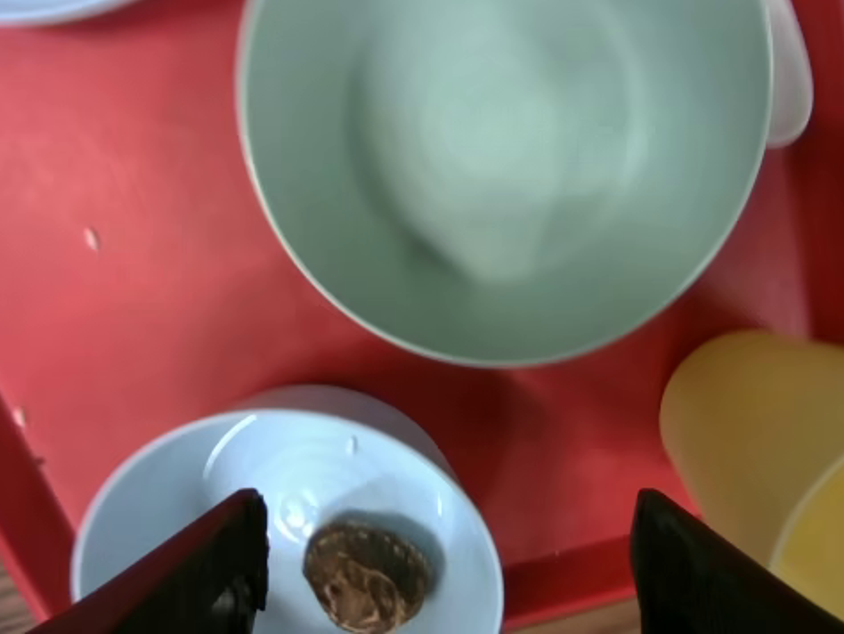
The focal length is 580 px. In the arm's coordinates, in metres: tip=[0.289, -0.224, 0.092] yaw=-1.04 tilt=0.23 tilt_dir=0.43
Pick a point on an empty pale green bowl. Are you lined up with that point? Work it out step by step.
Empty pale green bowl: at (504, 162)
Spot straight below the gripper: (444, 349)
Offset right in the picture ≈ 0.017 m
Offset up in the picture ≈ 0.059 m
Picture right, in the arm's axes = (cos(yaw), sin(yaw)) = (cos(-1.04), sin(-1.04)) = (0.506, -0.862)
Picture up, in the arm's axes = (-sin(yaw), cos(yaw)) = (0.862, 0.506)
Move = offset right · picture right + offset up · picture up = 0.017 · (0.506, -0.862) + 0.059 · (0.862, 0.506) = (0.059, 0.015) m
Target = tip + move = (0.289, -0.224) + (0.059, 0.015) = (0.348, -0.209) m
Length of the move = √(0.059² + 0.015²) = 0.061 m
Lined up (within 0.02 m)? 0.061 ≥ 0.02, so no
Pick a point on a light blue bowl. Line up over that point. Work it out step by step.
Light blue bowl: at (292, 526)
Spot straight below the gripper: (444, 349)
Offset right in the picture ≈ -0.051 m
Offset up in the picture ≈ -0.059 m
Picture right, in the arm's axes = (cos(yaw), sin(yaw)) = (cos(-1.04), sin(-1.04)) = (0.506, -0.862)
Picture up, in the arm's axes = (-sin(yaw), cos(yaw)) = (0.862, 0.506)
Move = offset right · picture right + offset up · picture up = -0.051 · (0.506, -0.862) + (-0.059) · (0.862, 0.506) = (-0.077, 0.014) m
Target = tip + move = (0.289, -0.224) + (-0.077, 0.014) = (0.212, -0.210) m
Length of the move = √((-0.077)² + 0.014²) = 0.078 m
Already lined up (within 0.02 m)? 0.078 ≥ 0.02, so no
